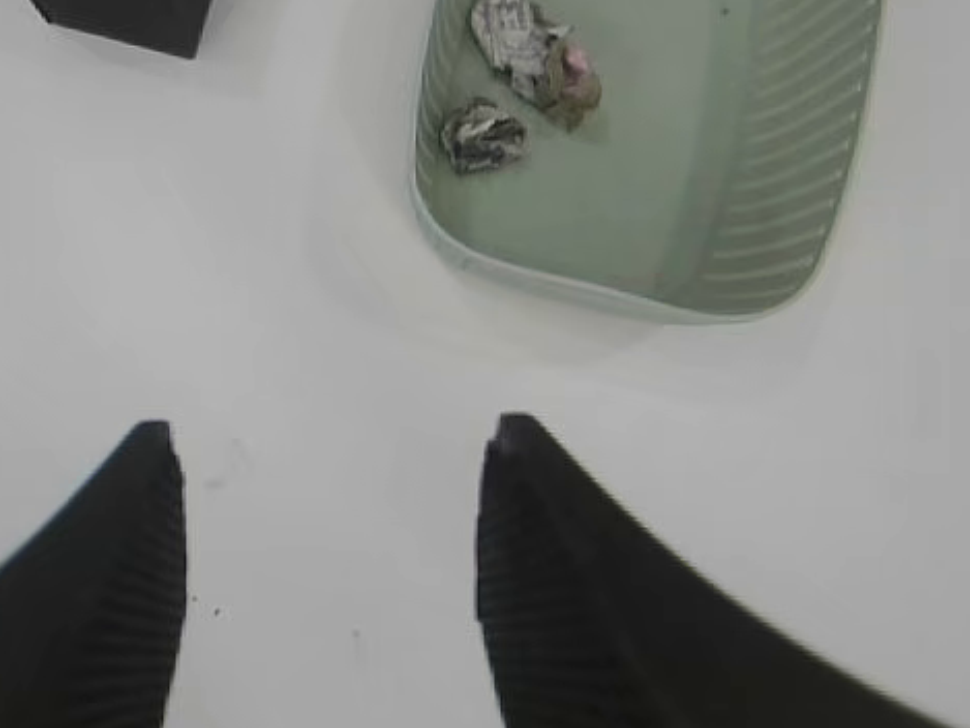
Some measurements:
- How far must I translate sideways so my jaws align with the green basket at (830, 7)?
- 20.6 cm right
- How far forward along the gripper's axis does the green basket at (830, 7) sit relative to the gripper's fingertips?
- 30.1 cm
